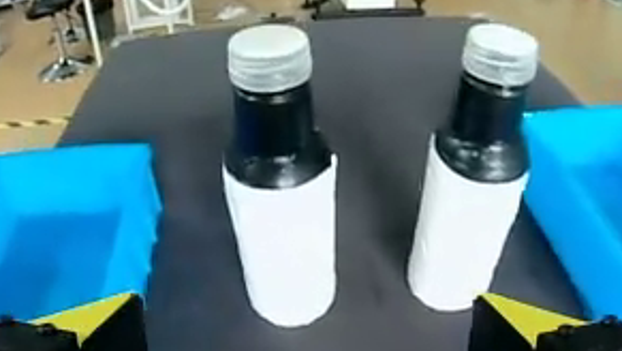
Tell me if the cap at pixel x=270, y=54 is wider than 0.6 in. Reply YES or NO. YES
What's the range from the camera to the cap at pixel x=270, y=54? About 19.7 cm from the camera.
